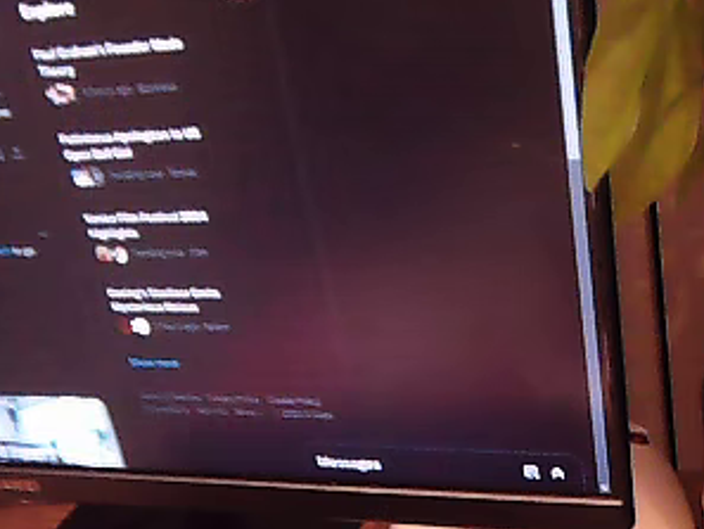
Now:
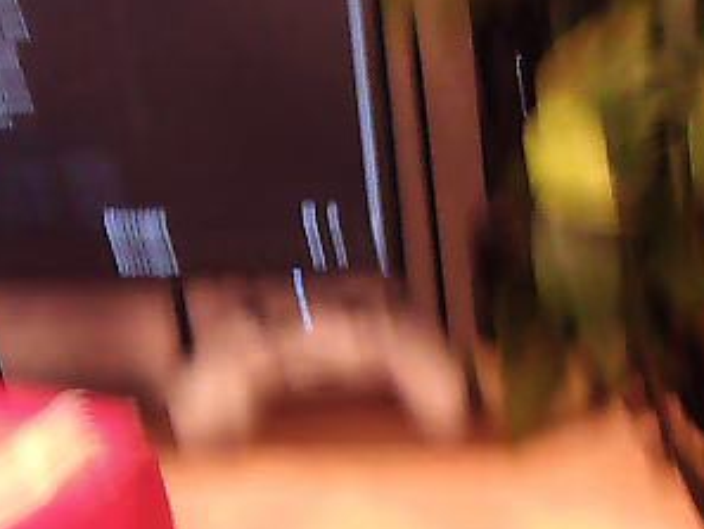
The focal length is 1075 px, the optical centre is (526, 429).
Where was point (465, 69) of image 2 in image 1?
out of view
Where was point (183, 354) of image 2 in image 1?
hidden
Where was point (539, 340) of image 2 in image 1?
out of view
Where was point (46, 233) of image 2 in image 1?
[255, 463]
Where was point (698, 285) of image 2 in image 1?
out of view
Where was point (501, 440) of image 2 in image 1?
out of view
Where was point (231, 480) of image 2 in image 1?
out of view
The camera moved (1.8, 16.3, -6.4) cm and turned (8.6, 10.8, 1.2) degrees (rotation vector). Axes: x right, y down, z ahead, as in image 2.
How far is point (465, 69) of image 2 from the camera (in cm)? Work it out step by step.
Match in image 1: out of view, so can't triangulate
Estimated depth ~ 52.8 cm
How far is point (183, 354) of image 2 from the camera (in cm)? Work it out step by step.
Match in image 1: hidden, so can't triangulate
Estimated depth ~ 62.0 cm
